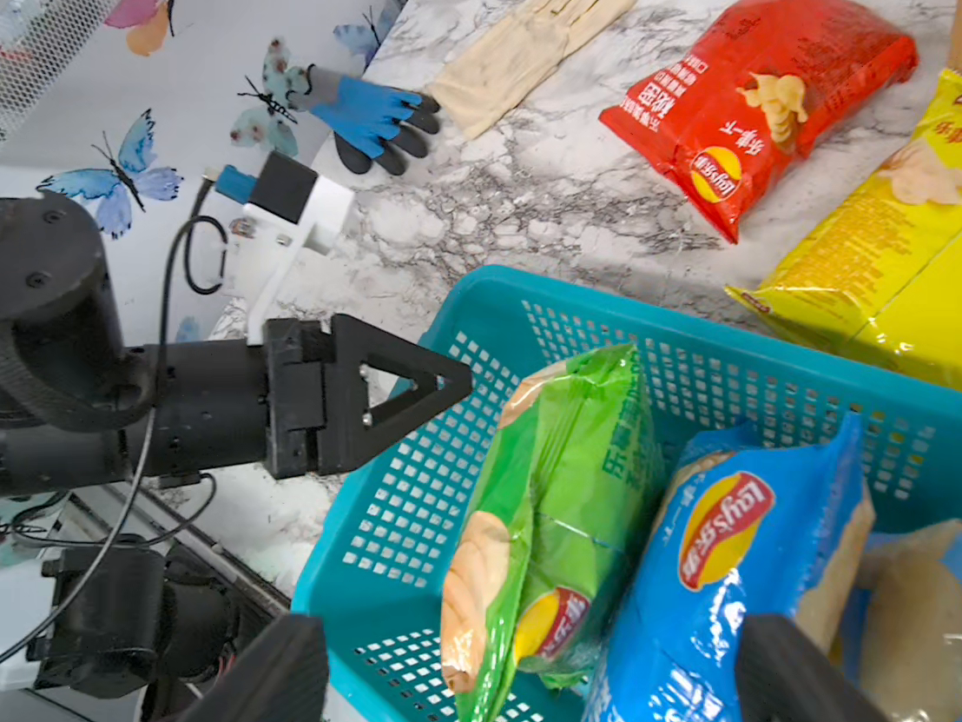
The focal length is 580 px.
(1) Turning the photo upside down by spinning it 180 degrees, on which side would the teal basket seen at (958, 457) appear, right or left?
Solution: left
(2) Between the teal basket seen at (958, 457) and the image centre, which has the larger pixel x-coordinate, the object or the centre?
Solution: the object
